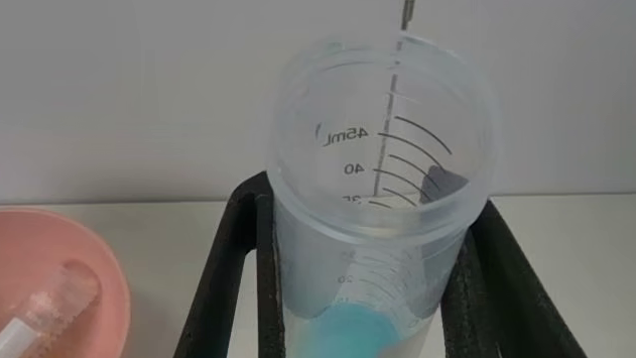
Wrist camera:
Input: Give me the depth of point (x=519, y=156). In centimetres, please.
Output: Point (x=519, y=156) sits about 45.1 cm away.
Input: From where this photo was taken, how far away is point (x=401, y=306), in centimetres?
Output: Its depth is about 11.0 cm.
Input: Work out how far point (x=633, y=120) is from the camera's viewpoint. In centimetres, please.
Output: Somewhere near 42.9 cm.
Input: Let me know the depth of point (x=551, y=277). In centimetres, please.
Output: Roughly 44.3 cm.
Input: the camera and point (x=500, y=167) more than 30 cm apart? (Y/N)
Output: Y
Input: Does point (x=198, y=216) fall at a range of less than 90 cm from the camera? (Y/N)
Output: Y
